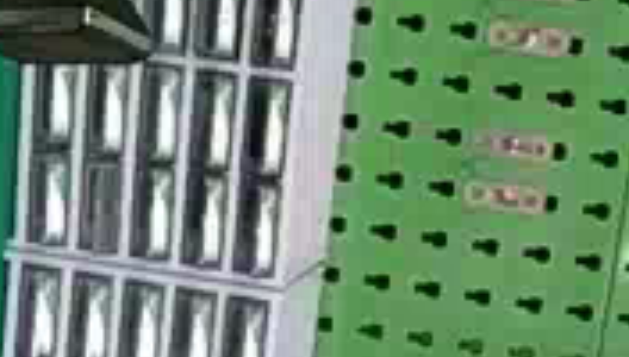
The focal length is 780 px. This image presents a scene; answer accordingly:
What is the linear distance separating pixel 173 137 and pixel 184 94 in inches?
1.33

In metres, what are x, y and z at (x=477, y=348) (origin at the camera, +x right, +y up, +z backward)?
(0.161, -0.169, -0.746)

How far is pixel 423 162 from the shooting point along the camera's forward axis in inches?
29.07

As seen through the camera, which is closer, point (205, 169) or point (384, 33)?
point (205, 169)

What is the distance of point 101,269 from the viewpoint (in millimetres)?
650

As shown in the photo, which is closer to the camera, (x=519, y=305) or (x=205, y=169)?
(x=205, y=169)

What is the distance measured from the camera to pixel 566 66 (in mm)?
701

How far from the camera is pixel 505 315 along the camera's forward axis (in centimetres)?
72.6

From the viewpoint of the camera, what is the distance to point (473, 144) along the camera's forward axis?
72.5 cm

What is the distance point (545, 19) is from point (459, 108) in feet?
0.38

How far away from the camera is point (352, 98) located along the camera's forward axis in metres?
0.75

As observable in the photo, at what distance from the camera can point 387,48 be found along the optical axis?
0.74m

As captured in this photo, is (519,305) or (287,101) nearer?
(287,101)

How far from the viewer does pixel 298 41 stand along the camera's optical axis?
60.0 cm

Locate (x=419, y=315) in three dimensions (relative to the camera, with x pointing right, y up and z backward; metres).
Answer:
(0.103, -0.135, -0.747)

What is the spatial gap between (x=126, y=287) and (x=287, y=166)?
16.2 cm

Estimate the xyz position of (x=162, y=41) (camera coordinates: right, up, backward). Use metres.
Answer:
(-0.109, 0.102, -0.624)

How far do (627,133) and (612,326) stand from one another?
0.19m

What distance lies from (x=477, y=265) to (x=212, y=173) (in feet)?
0.88

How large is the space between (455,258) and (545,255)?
89 millimetres

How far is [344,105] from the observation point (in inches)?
29.67
